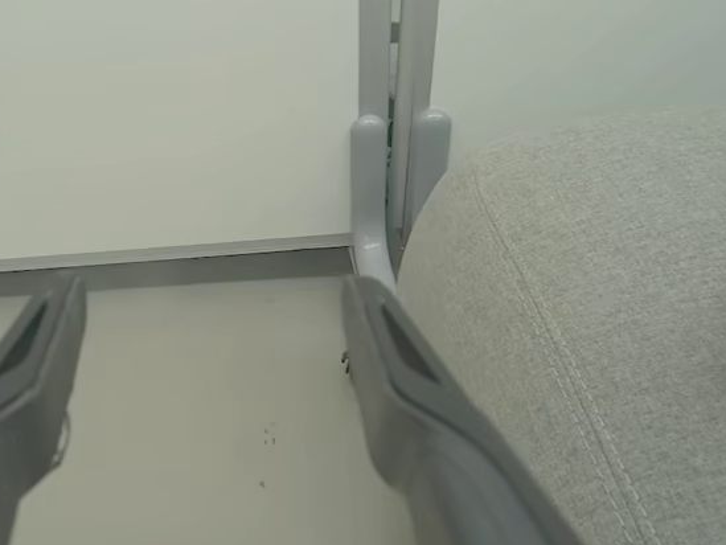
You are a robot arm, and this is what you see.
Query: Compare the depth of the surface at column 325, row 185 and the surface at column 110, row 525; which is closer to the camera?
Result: That's the surface at column 110, row 525.
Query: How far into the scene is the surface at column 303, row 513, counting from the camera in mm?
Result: I'd estimate 633 mm.
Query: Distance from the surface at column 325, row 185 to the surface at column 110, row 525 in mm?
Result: ~471 mm
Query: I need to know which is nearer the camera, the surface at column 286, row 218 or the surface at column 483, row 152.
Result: I'd say the surface at column 483, row 152.
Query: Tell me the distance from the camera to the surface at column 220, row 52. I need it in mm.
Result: I'd estimate 698 mm.
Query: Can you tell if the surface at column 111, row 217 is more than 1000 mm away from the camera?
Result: No
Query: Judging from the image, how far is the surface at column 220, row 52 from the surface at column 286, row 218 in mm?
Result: Somewhere around 229 mm.
